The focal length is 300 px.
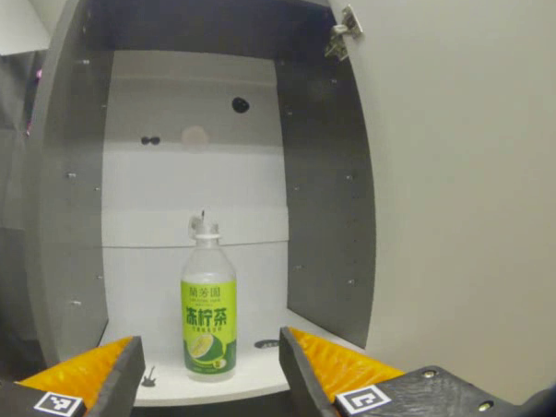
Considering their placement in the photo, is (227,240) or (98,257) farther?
(227,240)

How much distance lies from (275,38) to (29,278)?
0.596 m

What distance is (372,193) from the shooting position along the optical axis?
0.352 metres

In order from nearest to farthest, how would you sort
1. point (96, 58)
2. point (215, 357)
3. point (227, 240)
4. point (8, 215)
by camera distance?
point (215, 357), point (96, 58), point (227, 240), point (8, 215)

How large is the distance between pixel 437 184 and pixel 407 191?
4.2cm

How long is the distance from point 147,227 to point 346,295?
350 millimetres

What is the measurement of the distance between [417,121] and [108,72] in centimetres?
52.1

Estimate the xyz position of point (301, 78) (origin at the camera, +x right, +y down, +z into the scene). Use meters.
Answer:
(0.053, -0.263, 0.491)

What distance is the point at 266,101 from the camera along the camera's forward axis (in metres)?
0.590

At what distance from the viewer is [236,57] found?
570mm

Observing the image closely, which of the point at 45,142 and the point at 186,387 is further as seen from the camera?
the point at 186,387

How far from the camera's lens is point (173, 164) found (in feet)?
1.647

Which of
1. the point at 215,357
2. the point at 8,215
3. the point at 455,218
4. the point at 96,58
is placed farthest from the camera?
the point at 8,215

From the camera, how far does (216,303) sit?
0.939ft

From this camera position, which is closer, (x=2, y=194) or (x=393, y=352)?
(x=393, y=352)

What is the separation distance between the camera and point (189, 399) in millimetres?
247

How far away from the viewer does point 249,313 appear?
54.6 cm

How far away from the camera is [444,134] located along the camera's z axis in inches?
9.52

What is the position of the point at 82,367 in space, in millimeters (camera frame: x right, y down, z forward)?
(-78, 85, 92)

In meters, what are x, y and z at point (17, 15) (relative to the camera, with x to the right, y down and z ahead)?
(-1.986, -1.771, 1.137)

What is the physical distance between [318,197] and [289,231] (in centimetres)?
13.2

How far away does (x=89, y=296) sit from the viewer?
329 mm

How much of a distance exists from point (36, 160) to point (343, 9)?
43.8 centimetres
